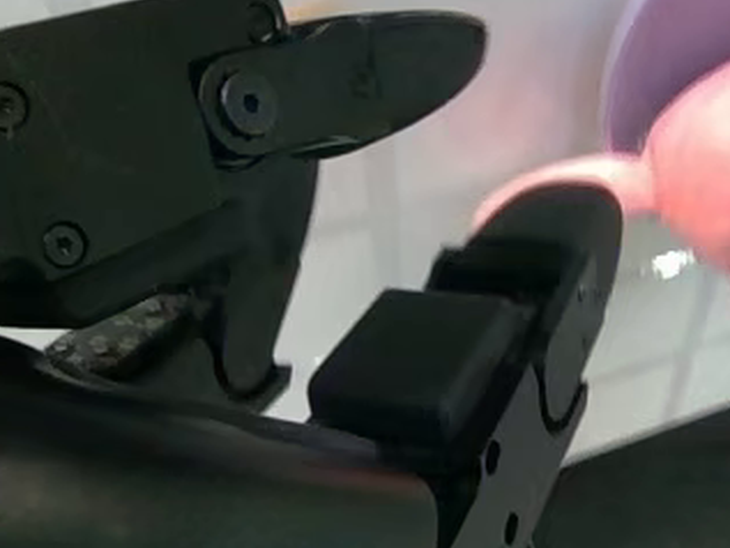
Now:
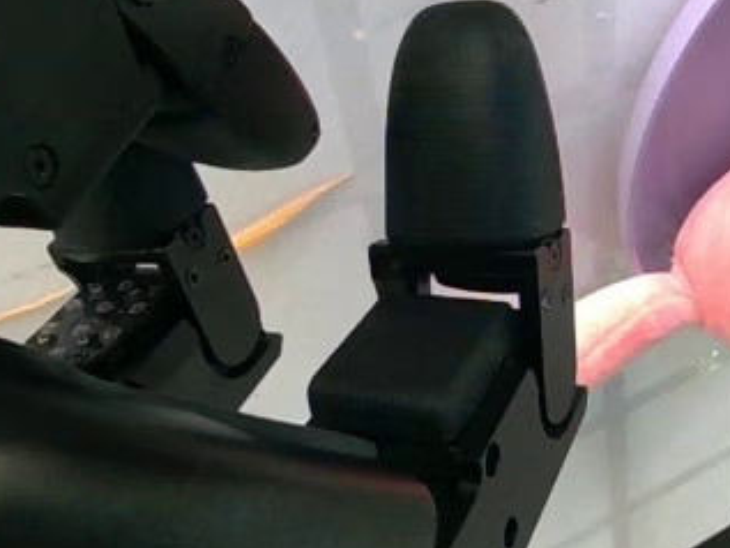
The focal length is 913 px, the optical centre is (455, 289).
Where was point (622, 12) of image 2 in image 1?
out of view
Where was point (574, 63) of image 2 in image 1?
out of view
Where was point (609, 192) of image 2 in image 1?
[596, 71]
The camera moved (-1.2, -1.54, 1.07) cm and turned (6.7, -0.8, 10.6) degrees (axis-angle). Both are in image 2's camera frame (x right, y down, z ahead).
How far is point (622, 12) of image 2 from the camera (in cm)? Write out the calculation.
Match in image 1: out of view, so can't triangulate
Estimated depth ~ 30.7 cm
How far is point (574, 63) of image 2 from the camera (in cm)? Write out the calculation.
Match in image 1: out of view, so can't triangulate
Estimated depth ~ 30.9 cm
